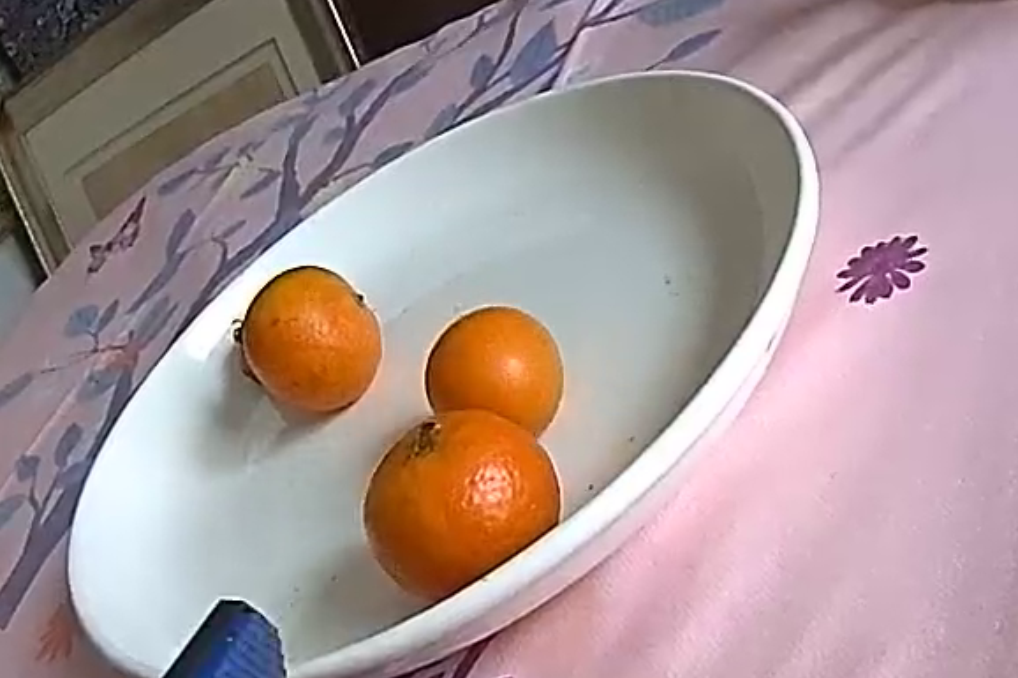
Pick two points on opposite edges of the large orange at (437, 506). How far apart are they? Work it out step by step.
Physical span ≈ 4.4 cm
Endpoints: (372, 548), (539, 443)
Span in the image = √((539 - 372)² + (548 - 443)²) = 197 px
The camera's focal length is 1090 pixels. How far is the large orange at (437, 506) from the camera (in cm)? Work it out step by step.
Distance = focal length × physical span / span in the image = 1090 × 4.4 / 197 = 24.3 cm
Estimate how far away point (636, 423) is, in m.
0.275
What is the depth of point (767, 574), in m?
0.226
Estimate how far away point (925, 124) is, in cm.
32.9
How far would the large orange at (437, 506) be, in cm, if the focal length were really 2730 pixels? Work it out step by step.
Distance = focal length × physical span / span in the image = 2730 × 4.4 / 197 = 61.0 cm
